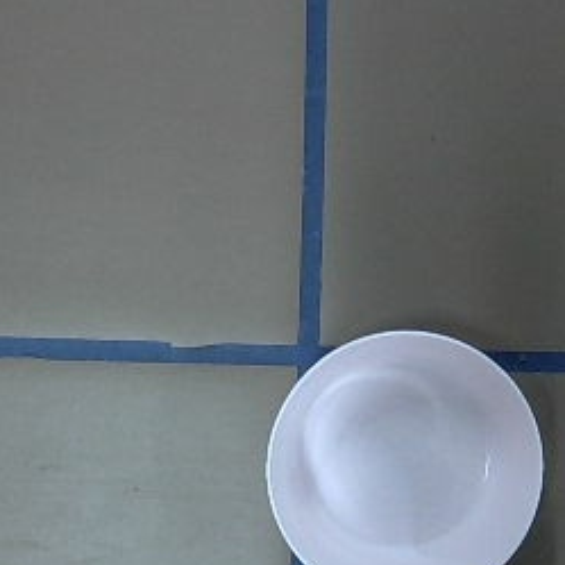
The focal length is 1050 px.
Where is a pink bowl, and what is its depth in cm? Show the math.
Location: (407, 468)
Edges: (266, 470), (543, 470)
Size in the image = 543 − 266 = 277 px
True size ≈ 12.4 cm
Distance = focal length × true size ÷ size in the image = 1050 × 12.4 ÷ 277 = 47.0 cm
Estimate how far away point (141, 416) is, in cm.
49.2
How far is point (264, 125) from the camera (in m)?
0.487
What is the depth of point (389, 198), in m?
0.491
